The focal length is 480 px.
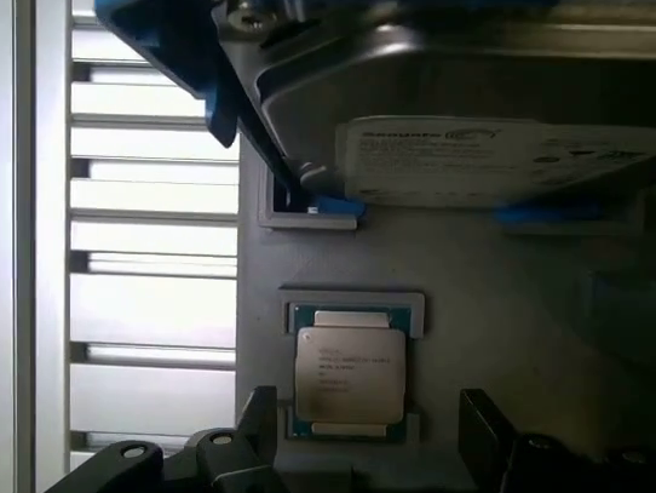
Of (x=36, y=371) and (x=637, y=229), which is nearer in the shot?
(x=637, y=229)

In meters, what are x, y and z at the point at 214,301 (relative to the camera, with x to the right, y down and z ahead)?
(-0.048, 0.023, 0.203)

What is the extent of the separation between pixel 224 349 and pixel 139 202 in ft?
0.238

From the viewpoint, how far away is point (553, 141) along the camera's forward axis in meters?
0.084

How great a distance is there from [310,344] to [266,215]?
0.057m

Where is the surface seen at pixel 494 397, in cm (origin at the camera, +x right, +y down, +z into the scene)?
(6.9, 6.3, 19.4)

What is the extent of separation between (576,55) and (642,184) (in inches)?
3.71

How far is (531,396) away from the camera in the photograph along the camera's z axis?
7.62 inches

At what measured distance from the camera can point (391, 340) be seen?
18.3 centimetres

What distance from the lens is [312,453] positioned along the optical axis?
194 millimetres

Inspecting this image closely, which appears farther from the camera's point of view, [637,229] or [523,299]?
[523,299]

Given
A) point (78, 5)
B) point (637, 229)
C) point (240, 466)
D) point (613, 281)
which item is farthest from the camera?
point (78, 5)

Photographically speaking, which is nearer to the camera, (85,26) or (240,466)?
(240,466)

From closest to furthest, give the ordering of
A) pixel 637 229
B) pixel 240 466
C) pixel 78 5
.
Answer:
pixel 240 466 → pixel 637 229 → pixel 78 5

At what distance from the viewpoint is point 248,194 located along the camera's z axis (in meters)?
0.197

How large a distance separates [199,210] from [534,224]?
0.441 feet

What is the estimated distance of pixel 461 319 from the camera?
194 mm

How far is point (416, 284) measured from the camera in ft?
0.637

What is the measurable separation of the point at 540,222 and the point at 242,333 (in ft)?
0.408

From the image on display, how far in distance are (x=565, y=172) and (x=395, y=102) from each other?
0.064 metres

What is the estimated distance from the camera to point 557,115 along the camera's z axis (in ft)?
0.227

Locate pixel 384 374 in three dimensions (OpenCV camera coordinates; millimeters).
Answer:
(22, 50, 182)

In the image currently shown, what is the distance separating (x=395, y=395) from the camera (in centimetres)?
18.2
